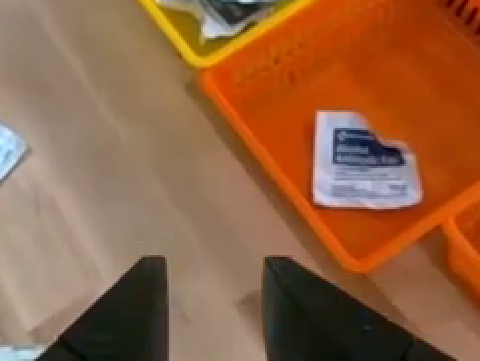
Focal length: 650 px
If you pull the packet seen at x=361, y=160 toward the centre of the photo, on which side of it are you, left or right?
(A) right (B) left
(B) left
On a centred gripper, which side is a bumper pad against the packet seen at x=361, y=160 least needed, left or right?
(A) right (B) left
(B) left
